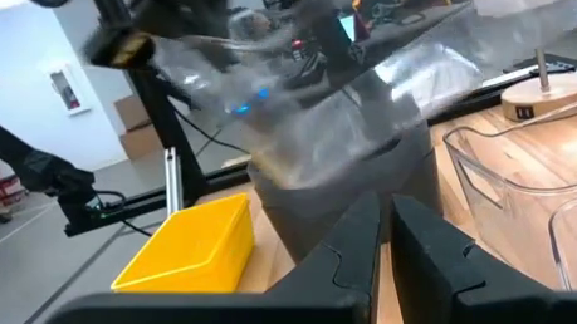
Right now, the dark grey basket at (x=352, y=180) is 12 in from the gripper tips.
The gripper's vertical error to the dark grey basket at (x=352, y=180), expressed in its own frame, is 5 in down.
